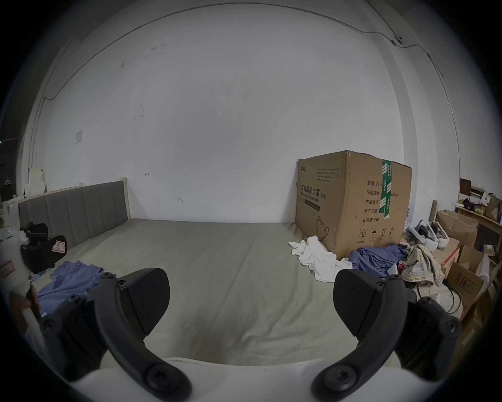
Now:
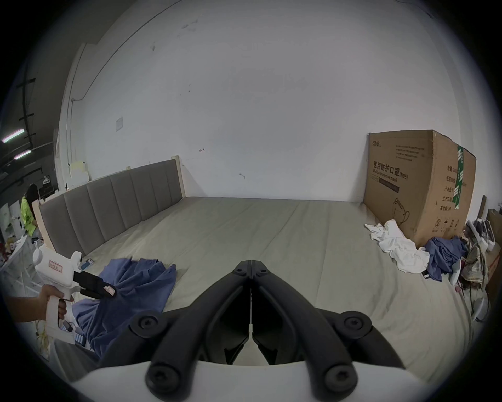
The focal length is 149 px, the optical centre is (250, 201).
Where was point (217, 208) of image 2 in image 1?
[156, 230]
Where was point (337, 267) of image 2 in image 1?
[249, 279]
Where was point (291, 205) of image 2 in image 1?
[222, 228]
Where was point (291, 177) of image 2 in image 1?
[224, 201]
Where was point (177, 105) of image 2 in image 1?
[131, 128]
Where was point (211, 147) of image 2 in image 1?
[155, 171]
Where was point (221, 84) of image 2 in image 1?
[170, 112]
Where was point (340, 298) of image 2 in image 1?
[247, 305]
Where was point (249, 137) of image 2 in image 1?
[188, 164]
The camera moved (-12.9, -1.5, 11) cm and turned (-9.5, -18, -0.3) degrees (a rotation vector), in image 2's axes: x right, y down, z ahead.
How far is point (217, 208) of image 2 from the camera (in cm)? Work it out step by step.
Same point in image 1: (156, 230)
Lens distortion: too large to triangulate
Depth ~ 96.5 cm
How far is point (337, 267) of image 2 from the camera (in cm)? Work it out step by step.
Same point in image 1: (249, 279)
Lens distortion: too large to triangulate
Depth ~ 40.6 cm
